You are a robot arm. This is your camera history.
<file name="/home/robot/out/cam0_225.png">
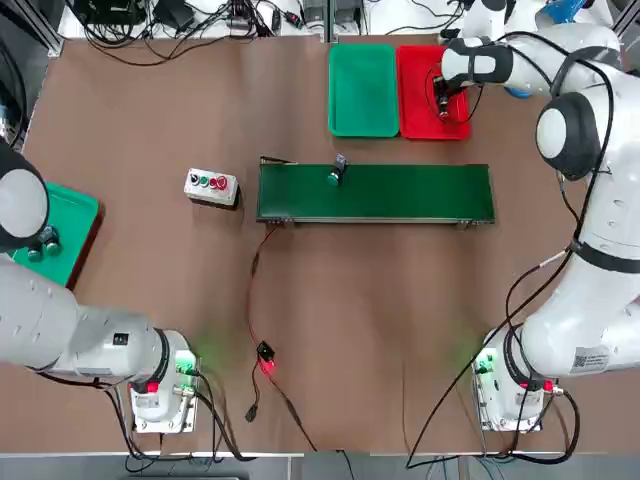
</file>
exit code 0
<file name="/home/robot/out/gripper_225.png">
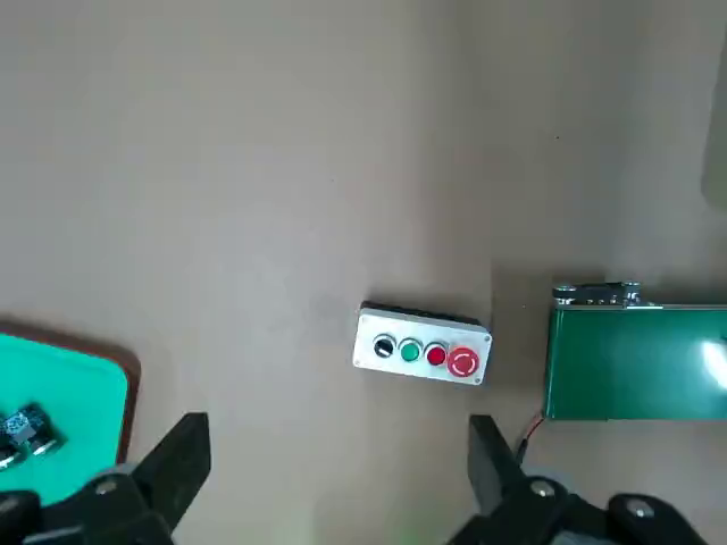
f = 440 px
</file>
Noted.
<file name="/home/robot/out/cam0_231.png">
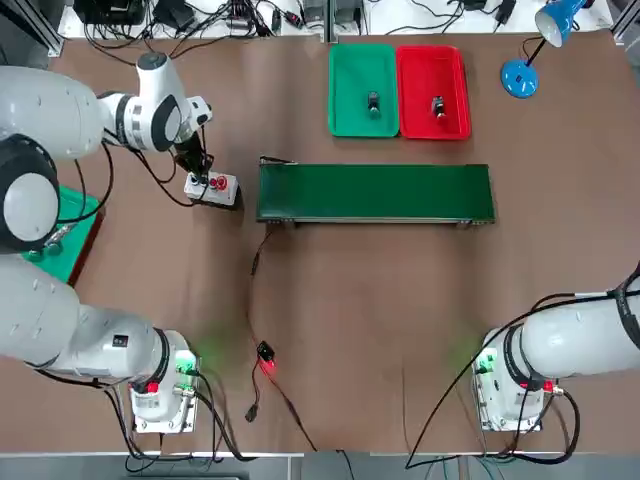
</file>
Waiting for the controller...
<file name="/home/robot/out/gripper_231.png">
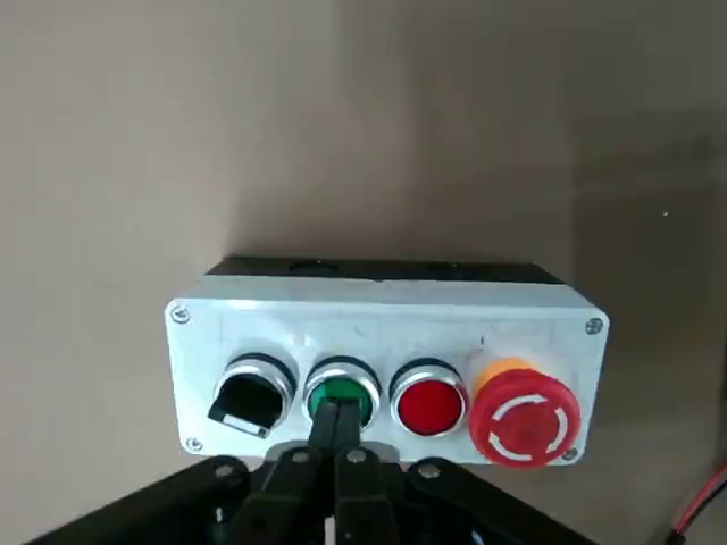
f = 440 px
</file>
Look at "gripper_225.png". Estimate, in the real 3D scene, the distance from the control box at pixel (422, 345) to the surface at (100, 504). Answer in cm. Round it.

48

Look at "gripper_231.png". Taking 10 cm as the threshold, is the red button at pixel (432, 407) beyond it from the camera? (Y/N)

Y

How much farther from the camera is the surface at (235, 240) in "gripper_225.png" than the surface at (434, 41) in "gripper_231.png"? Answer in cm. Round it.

40

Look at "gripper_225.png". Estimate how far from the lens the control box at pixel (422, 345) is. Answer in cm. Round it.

55

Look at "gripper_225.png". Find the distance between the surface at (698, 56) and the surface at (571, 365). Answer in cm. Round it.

42

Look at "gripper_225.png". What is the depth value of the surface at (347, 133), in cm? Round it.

57

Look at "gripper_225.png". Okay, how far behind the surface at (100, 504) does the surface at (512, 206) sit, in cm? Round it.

50

